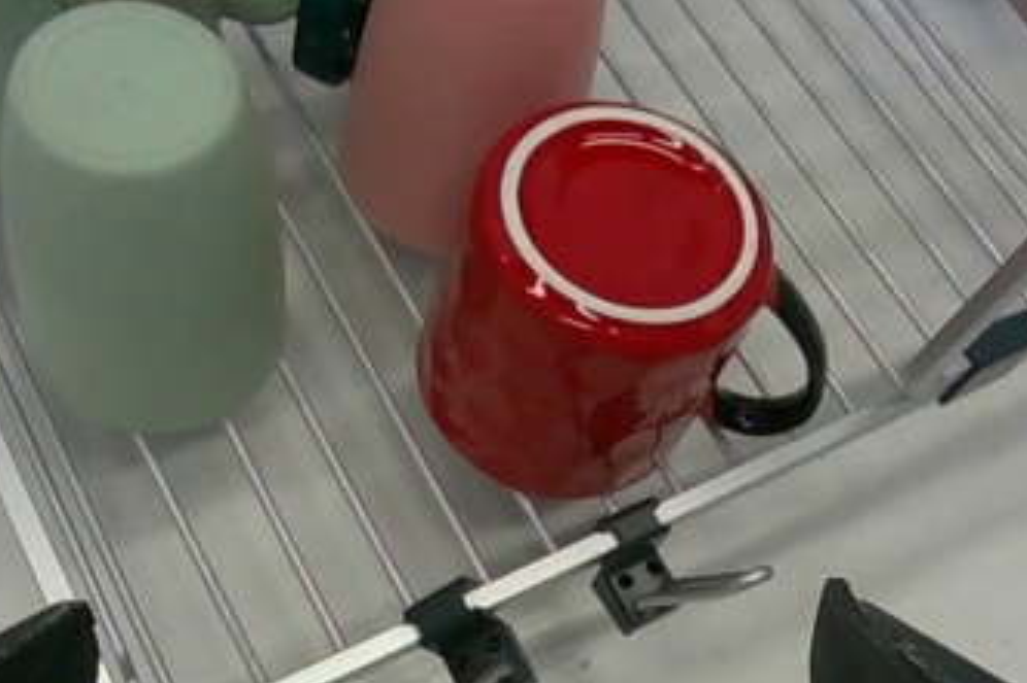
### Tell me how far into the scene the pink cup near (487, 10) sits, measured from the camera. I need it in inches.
about 12.5 inches

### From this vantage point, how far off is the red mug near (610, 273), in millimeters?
about 305 millimeters

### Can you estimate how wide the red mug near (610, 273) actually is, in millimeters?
about 105 millimeters

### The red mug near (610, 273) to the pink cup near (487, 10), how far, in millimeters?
about 79 millimeters

